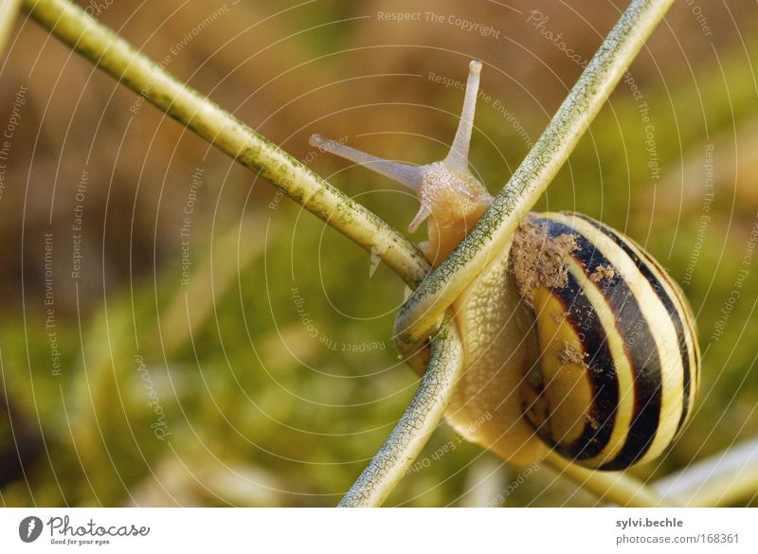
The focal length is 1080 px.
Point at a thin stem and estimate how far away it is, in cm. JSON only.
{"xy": [411, 423], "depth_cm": 8.2}
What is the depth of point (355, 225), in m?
0.084
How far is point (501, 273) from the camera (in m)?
0.103
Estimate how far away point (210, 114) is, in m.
0.077
